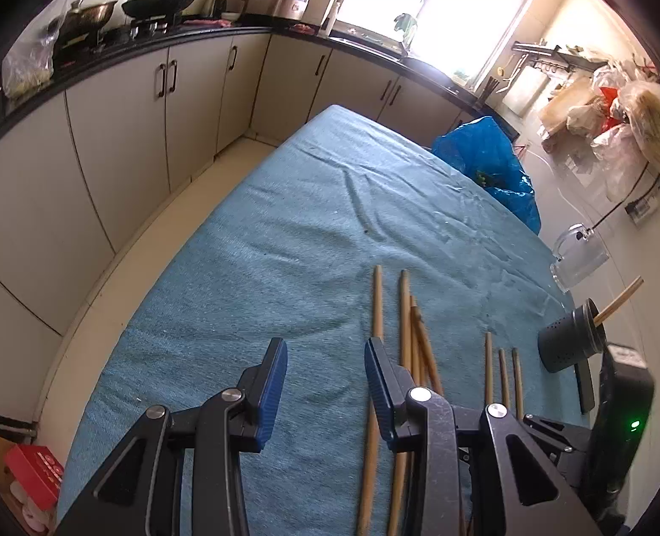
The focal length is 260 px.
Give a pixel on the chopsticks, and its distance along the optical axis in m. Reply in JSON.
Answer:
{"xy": [403, 324], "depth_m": 0.212}

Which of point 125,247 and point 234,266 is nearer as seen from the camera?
point 234,266

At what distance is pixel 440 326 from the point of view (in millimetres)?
229

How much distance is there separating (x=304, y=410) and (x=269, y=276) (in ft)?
0.331

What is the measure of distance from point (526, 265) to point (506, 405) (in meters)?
0.296

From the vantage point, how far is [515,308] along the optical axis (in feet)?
0.973

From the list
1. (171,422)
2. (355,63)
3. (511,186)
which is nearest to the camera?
(171,422)

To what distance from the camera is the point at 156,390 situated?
12.0 cm

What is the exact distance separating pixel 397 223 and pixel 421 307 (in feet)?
0.348

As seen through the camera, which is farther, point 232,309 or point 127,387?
point 232,309

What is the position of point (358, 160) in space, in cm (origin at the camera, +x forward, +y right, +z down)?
(34.3, 4.0, -15.2)

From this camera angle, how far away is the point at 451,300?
25.5 centimetres

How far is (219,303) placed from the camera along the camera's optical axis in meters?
0.168

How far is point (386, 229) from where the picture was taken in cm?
27.7

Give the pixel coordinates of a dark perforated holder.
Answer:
[570, 341]

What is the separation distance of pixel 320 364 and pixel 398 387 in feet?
0.332

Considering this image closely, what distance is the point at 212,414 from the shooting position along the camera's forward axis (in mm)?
65

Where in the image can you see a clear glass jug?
[577,259]

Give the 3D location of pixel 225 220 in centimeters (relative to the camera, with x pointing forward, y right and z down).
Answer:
(20.8, -9.0, -4.2)

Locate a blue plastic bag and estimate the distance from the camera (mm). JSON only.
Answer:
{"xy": [490, 163], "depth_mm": 663}

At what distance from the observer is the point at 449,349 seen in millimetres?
219
